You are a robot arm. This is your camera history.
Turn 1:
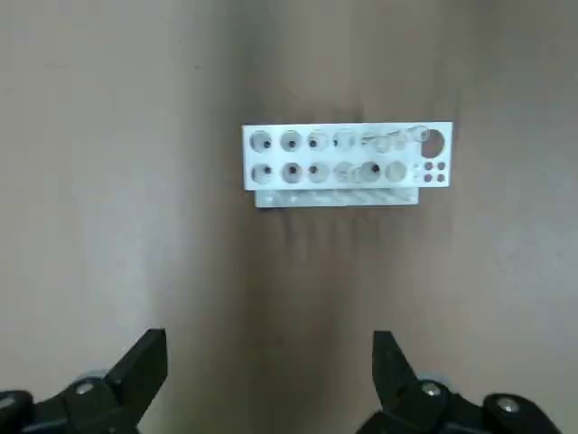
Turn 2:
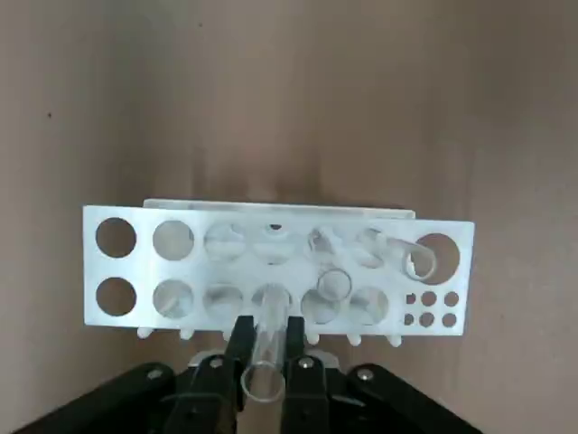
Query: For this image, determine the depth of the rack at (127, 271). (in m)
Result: 0.20 m
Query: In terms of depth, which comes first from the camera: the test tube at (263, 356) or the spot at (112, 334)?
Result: the test tube at (263, 356)
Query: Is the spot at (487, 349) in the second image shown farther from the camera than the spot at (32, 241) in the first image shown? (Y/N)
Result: N
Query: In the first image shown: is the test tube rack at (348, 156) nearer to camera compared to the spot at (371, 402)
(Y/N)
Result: Y
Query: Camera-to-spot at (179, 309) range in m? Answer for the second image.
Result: 0.20 m
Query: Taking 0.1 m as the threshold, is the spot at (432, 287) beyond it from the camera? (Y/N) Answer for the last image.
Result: Y
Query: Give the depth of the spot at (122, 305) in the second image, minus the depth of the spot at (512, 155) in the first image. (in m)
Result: -0.17 m
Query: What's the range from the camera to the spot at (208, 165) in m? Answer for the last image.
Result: 0.29 m
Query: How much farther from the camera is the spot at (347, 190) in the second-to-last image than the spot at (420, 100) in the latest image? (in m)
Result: 0.18 m
